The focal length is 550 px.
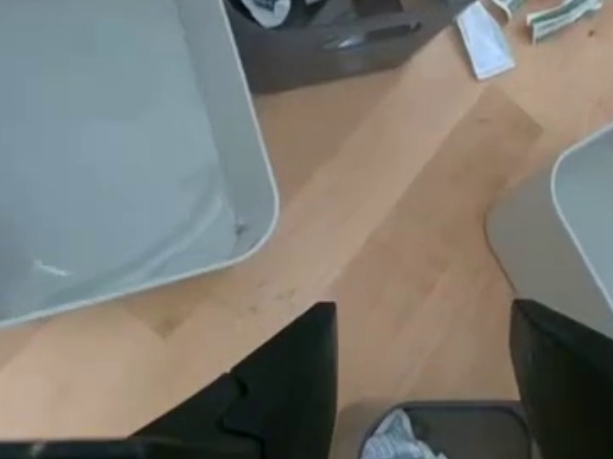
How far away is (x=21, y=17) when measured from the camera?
0.967ft

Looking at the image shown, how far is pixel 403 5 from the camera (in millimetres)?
340

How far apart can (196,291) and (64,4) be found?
167 mm

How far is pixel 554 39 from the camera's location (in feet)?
1.20

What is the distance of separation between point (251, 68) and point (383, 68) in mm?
88

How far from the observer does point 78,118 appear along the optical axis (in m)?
0.29

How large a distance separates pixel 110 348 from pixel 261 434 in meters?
0.23

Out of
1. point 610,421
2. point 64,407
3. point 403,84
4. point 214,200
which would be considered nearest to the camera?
point 610,421

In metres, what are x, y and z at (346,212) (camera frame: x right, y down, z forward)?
(0.023, -0.010, 0.311)

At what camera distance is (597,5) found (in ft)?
1.22

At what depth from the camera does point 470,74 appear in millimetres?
346

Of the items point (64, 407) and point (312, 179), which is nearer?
point (64, 407)

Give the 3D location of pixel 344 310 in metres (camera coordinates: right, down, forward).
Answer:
(0.021, 0.044, 0.299)

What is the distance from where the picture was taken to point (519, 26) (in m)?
0.36

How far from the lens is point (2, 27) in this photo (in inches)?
11.49

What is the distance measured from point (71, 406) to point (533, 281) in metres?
0.24

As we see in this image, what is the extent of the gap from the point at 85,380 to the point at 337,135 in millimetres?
182

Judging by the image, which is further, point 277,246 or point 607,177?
point 607,177

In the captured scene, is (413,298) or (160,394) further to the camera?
(413,298)

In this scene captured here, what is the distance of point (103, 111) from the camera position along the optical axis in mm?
294

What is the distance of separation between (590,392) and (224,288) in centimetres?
23.4

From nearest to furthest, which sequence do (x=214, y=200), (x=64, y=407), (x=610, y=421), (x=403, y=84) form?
1. (x=610, y=421)
2. (x=64, y=407)
3. (x=214, y=200)
4. (x=403, y=84)

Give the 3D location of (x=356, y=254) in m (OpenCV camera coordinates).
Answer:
(0.029, 0.014, 0.307)
